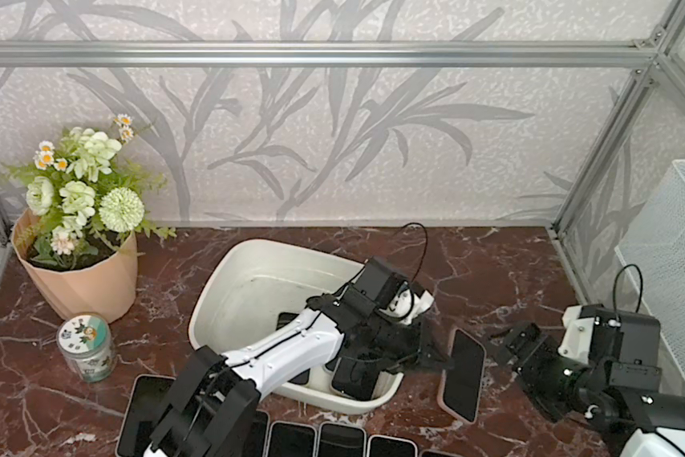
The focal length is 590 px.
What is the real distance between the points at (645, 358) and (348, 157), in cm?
66.4
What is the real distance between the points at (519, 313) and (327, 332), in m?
0.52
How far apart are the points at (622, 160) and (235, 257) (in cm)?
74.1
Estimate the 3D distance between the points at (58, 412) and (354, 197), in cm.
70.6
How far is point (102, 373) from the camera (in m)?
1.00
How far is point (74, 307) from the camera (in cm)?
99.2
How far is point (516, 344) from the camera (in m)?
0.74
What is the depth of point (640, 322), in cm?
61.8
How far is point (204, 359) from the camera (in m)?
0.66
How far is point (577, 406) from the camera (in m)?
0.67
